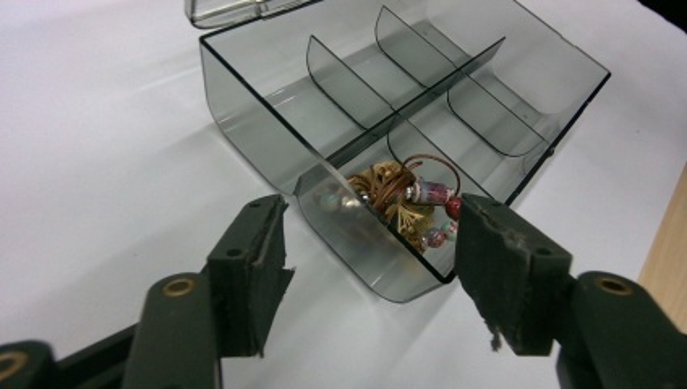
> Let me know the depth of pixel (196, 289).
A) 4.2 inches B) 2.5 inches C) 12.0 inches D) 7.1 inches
B
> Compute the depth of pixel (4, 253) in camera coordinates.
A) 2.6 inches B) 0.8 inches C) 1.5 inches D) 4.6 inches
D
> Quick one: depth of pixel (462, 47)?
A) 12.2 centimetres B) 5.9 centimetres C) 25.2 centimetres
C
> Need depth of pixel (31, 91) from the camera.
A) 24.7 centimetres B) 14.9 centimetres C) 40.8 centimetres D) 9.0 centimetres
B
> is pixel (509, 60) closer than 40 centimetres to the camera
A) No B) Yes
B
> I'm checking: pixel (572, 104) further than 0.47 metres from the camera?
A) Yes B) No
B
